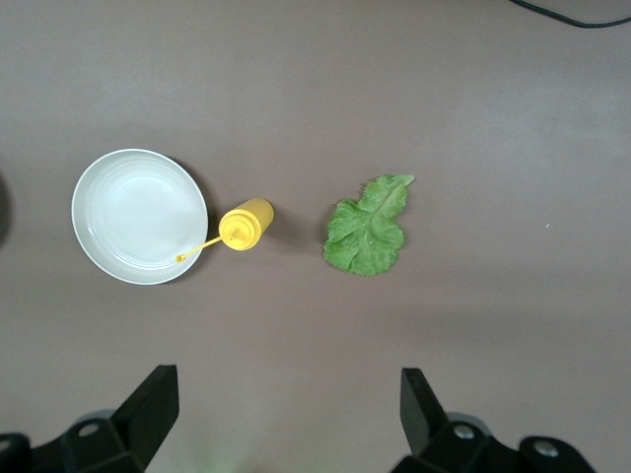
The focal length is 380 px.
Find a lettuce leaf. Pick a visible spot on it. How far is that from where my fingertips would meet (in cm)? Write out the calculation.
Where the fingertips would meet: pixel (292, 377), depth ≈ 16.4 cm
Lettuce leaf: pixel (365, 241), depth ≈ 56.5 cm
Forward = object depth - fingertip depth = 56.5 - 16.4 = 40.1 cm
Right of the fingertips ≈ 8.1 cm
Down from the fingertips ≈ -5.5 cm
Straight-line distance = √(forward² + right² + down²) = √(40.1² + 8.1² + (-5.5)²) = 41.3 cm
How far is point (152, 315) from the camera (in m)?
0.606
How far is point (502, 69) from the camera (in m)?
0.526
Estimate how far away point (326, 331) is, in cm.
60.8
